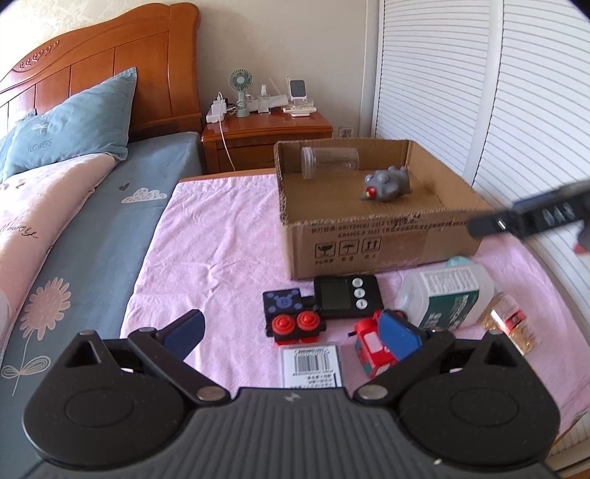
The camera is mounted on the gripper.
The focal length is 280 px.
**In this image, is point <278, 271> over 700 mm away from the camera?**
nope

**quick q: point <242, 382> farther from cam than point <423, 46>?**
nope

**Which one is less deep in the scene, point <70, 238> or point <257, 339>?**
point <257, 339>

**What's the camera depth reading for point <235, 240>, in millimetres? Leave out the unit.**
352

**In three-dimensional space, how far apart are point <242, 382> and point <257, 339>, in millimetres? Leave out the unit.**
46

